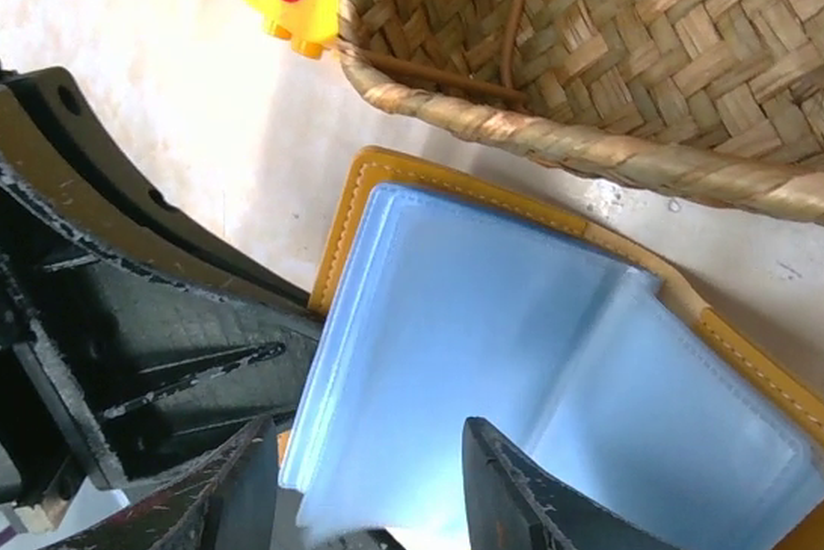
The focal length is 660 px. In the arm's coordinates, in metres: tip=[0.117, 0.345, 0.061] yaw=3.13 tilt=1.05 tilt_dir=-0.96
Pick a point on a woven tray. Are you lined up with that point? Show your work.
Woven tray: at (790, 95)
Going straight down, the gripper lands at: (430, 418)
Gap right in the picture ~ 0.070 m
Gap up in the picture ~ 0.071 m
Picture right, in the arm's axes = (cos(yaw), sin(yaw)) = (cos(3.13), sin(3.13)) = (-1.000, 0.012)
Picture up, in the arm's axes = (-sin(yaw), cos(yaw)) = (-0.012, -1.000)
Move = gap right * picture right + gap up * picture up = 0.070 * (-1.000, 0.012) + 0.071 * (-0.012, -1.000) = (-0.071, -0.070) m
New position = tip + move = (0.117, 0.345) + (-0.071, -0.070) = (0.046, 0.275) m
Length of the move = sqrt((-0.071)**2 + (-0.070)**2) = 0.100 m
Lined up (within 0.02 m)? 0.100 >= 0.02, so no
